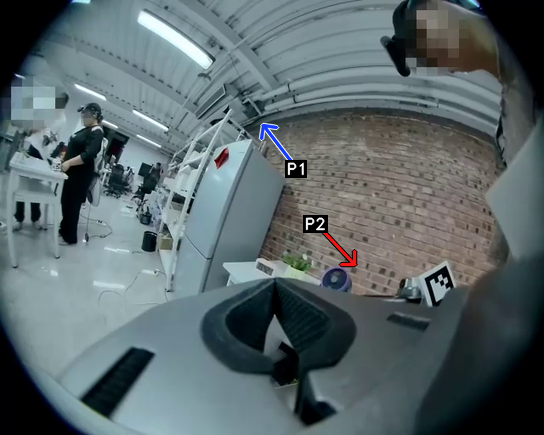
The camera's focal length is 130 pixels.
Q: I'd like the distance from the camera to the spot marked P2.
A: 31.3 inches
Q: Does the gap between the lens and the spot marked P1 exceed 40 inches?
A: yes
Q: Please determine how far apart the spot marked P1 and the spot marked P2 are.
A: 86.4 inches
